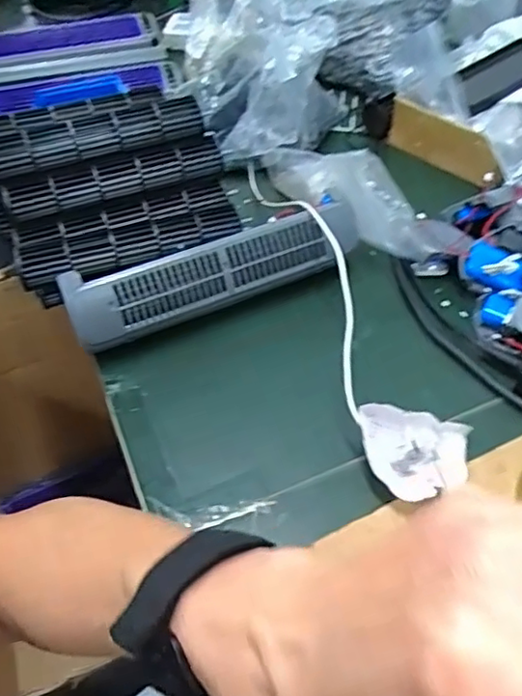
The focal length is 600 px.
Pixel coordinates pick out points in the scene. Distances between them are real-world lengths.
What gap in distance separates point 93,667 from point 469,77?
2.669 ft

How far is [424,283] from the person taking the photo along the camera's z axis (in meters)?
0.635

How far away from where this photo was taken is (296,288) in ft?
2.091

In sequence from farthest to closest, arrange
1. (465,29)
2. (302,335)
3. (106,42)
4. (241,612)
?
(465,29), (106,42), (302,335), (241,612)

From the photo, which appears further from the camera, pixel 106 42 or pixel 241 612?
pixel 106 42

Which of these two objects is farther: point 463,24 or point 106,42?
point 463,24

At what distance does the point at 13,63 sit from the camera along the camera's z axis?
79.6 cm

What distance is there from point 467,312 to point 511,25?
0.437 meters

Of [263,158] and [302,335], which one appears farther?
[263,158]

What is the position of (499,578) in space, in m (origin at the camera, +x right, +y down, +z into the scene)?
(0.051, 0.049, 0.129)

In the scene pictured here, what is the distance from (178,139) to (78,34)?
1.076ft

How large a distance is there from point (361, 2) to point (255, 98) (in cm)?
24.8

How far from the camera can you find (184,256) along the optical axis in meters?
0.554

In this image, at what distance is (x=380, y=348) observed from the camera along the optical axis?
0.630 meters

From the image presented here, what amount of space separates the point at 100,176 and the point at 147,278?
0.443 ft

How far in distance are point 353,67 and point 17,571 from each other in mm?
799

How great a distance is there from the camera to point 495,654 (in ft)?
0.386

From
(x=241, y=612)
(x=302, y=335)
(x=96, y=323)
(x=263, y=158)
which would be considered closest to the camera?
(x=241, y=612)

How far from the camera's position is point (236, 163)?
29.12 inches

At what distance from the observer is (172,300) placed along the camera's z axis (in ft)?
1.859

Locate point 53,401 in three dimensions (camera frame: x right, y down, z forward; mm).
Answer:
(-360, 91, 1041)

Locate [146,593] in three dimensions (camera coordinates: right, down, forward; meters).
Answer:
(-0.039, 0.083, 0.207)

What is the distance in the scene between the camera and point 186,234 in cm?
59.4
